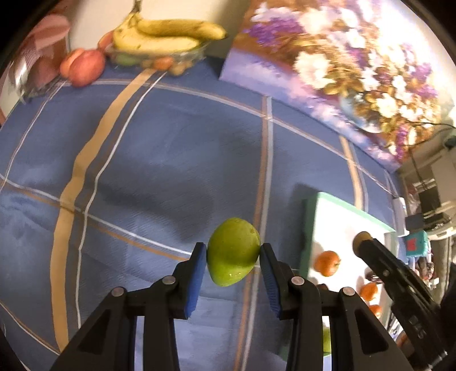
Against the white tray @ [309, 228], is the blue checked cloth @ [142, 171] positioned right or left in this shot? left
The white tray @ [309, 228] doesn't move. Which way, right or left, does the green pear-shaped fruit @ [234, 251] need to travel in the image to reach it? right
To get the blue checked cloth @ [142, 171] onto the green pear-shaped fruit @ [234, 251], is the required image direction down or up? down
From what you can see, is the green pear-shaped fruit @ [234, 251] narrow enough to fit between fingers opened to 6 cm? Yes
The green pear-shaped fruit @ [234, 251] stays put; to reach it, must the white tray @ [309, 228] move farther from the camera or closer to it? closer
